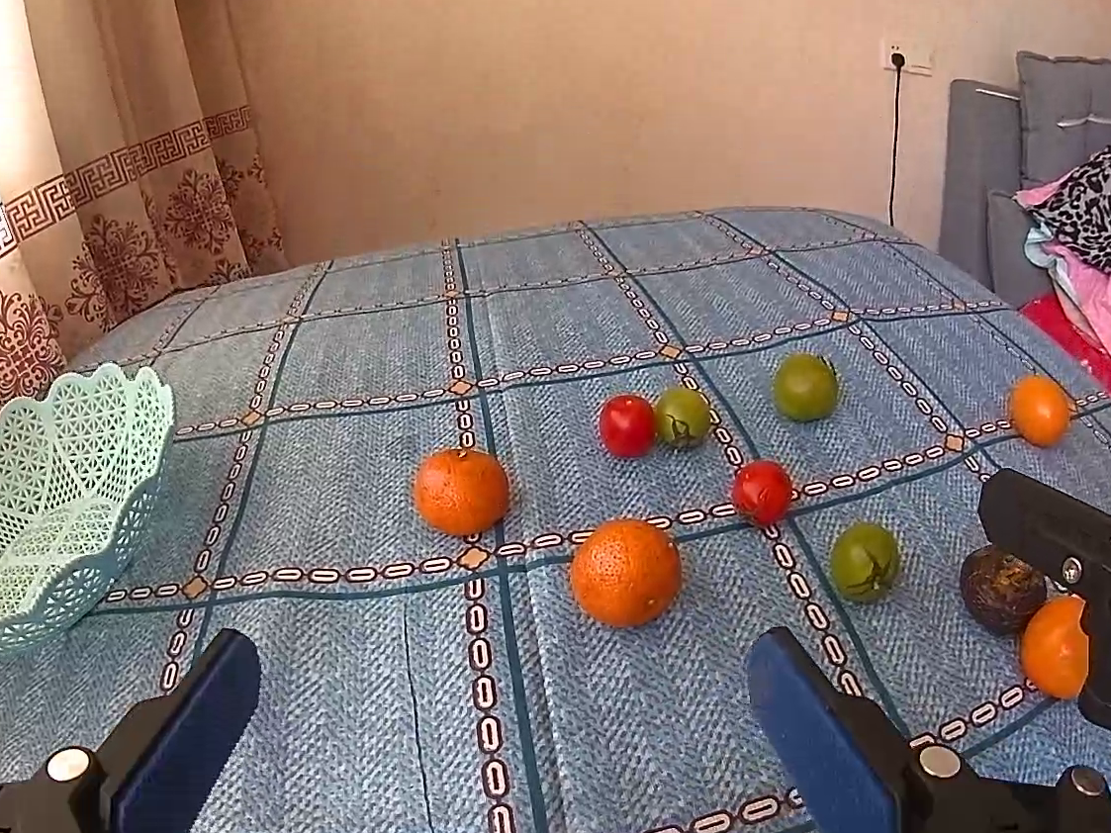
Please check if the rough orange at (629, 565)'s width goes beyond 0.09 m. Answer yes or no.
no
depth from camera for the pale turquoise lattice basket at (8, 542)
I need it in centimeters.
~28.2 cm
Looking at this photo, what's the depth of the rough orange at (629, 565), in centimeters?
~19.6 cm
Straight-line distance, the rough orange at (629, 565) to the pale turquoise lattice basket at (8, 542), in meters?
~0.353 m
